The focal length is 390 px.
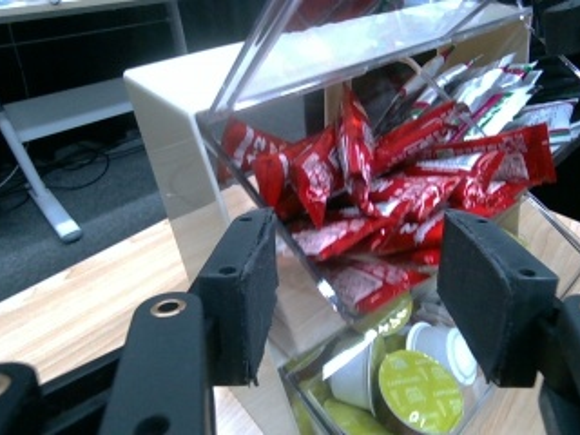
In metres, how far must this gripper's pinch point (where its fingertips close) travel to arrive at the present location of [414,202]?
0.05

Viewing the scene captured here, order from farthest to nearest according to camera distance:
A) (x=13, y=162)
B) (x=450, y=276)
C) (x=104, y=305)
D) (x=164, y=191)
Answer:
(x=13, y=162), (x=104, y=305), (x=164, y=191), (x=450, y=276)

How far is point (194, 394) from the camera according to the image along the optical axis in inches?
2.00

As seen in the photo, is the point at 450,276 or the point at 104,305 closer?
the point at 450,276

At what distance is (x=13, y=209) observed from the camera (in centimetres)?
167.7

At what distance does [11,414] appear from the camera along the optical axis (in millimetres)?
50

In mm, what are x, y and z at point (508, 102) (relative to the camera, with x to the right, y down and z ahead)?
(130, -69, 224)

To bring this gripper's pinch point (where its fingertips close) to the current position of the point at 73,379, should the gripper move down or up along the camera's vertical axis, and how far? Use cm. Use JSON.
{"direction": "down", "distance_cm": 1.7}

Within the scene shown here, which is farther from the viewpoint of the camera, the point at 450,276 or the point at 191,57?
the point at 191,57

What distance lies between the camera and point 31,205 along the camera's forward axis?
169.5 cm

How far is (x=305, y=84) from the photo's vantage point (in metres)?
0.16

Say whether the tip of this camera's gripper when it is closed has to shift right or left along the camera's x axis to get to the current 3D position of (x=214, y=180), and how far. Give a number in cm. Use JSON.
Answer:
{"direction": "left", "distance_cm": 4.7}

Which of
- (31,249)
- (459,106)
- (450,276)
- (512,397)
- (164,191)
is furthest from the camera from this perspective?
(31,249)

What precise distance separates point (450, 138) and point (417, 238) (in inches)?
3.05

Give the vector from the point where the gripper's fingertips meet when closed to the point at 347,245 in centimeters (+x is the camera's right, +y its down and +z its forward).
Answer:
(0.0, 0.2, 1.5)

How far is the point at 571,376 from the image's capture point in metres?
0.06

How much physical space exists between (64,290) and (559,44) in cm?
46.1

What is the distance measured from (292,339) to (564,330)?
0.14 m

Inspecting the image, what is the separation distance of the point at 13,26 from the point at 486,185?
192.8 centimetres

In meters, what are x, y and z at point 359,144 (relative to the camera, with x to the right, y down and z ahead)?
(0.029, -0.030, 0.159)

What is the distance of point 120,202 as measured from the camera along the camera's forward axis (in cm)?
168.3

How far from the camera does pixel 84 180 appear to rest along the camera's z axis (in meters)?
1.83

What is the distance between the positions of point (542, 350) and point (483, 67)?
24.0 cm

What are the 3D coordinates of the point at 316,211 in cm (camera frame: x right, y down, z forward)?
(1.0, -0.2, 14.0)

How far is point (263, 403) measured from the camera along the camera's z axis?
250mm

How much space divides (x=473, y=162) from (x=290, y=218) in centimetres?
7.8
